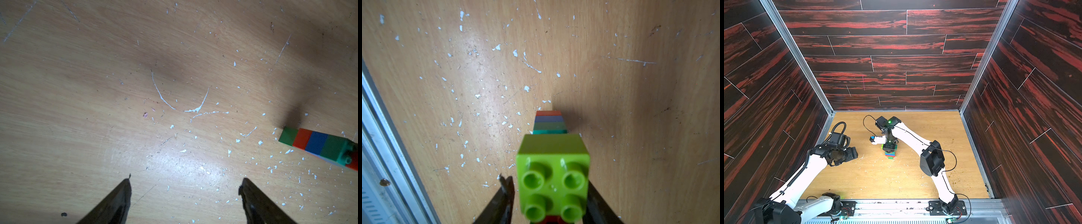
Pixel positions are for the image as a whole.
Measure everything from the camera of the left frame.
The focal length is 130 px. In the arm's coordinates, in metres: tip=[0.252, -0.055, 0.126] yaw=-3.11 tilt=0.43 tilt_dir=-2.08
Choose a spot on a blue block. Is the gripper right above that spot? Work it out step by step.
Blue block: pixel (317, 142)
Spot straight below the gripper: (165, 136)
Gap right in the image ≈ 0.218 m
Gap up in the image ≈ -0.002 m
Image right, in the arm's axes = (cos(yaw), sin(yaw)) = (cos(-3.11), sin(-3.11)) = (-1.000, -0.032)
Image up, in the arm's axes = (-sin(yaw), cos(yaw)) = (0.032, -1.000)
Move = gap right × image right + gap up × image up = 0.218 × (-1.000, -0.032) + (-0.002) × (0.032, -1.000) = (-0.218, -0.005) m
Goal = tip + move = (0.252, -0.055) + (-0.218, -0.005) = (0.034, -0.060) m
Distance to move = √((-0.218)² + (-0.005)²) = 0.218 m
Lined up (within 0.02 m)? 0.218 ≥ 0.02, so no
